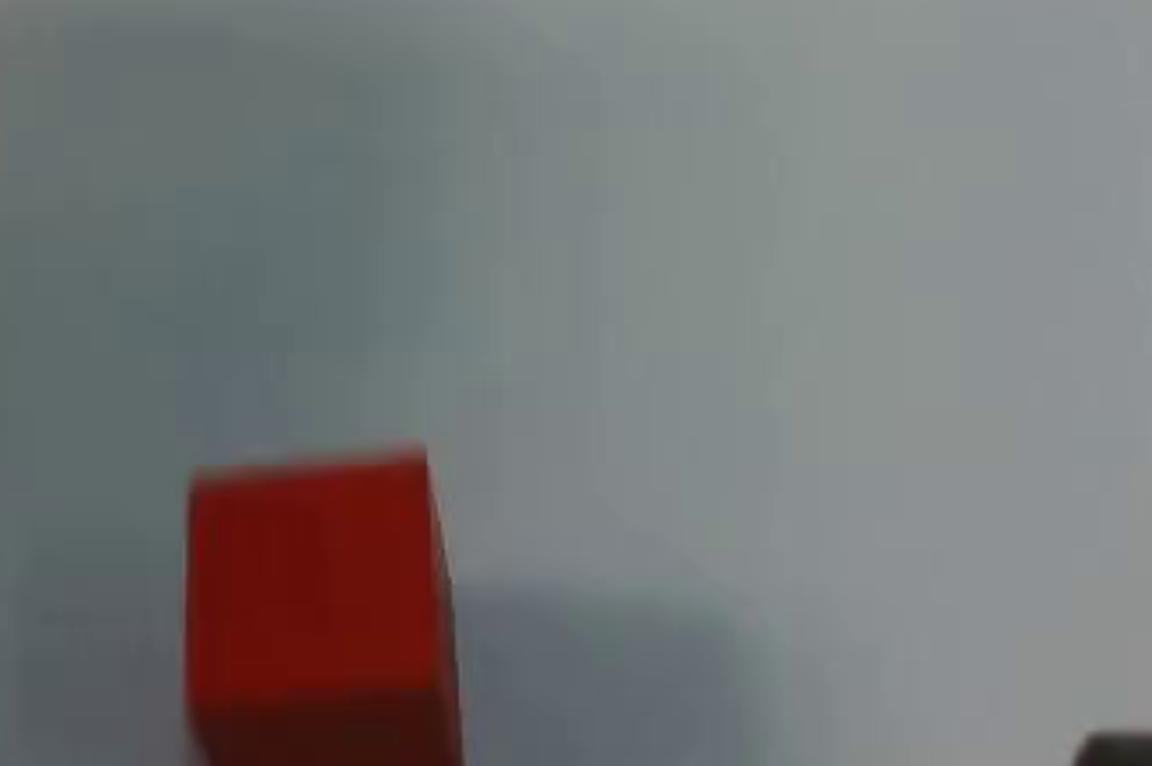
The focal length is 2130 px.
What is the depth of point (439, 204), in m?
0.531
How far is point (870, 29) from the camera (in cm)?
54.6
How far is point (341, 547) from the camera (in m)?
0.412
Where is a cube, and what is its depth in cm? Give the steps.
Location: (320, 627)
Endpoints: (183, 642), (451, 622)
Size in pixels = sqrt((451 - 183)**2 + (642 - 622)**2) = 269 px
Physical size ~ 5.1 cm
Distance from the camera = focal length * physical size / size in pixels = 2130 * 5.1 / 269 = 40.4 cm
